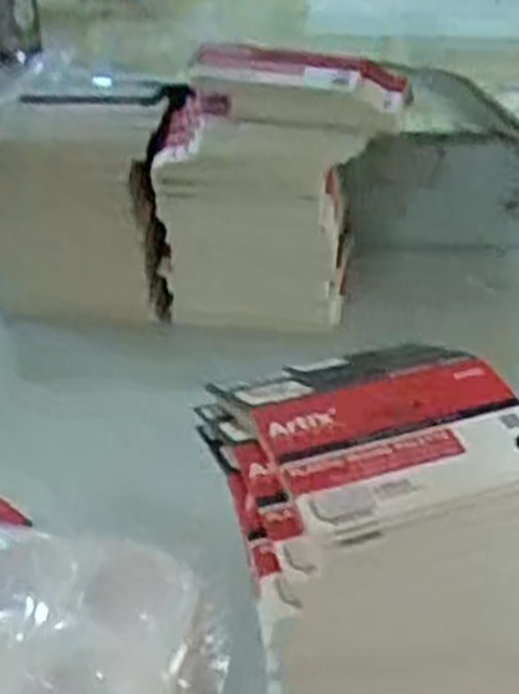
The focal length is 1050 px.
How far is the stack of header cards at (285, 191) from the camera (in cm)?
68.2
